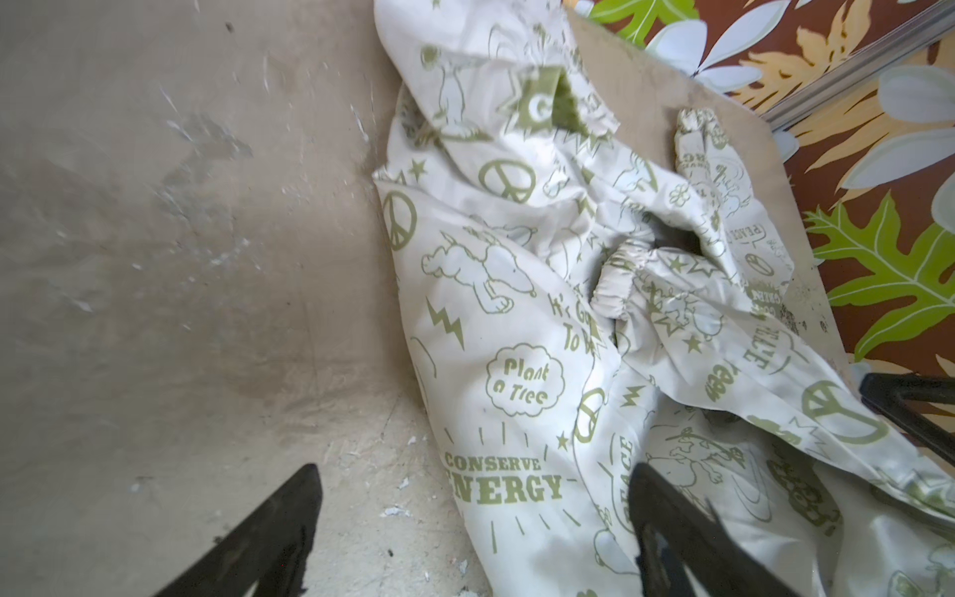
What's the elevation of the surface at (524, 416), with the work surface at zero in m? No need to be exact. 0.05 meters
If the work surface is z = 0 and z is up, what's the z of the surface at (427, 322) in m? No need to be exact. 0.03 meters
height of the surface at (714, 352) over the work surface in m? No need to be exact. 0.08 meters
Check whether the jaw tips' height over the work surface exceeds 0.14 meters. No
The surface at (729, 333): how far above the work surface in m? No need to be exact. 0.08 meters
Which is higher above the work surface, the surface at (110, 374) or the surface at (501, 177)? The surface at (501, 177)
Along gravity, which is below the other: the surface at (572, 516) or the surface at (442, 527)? The surface at (442, 527)
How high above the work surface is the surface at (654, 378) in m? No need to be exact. 0.04 meters
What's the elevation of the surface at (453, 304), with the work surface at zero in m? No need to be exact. 0.04 meters
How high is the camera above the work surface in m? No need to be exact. 0.19 meters
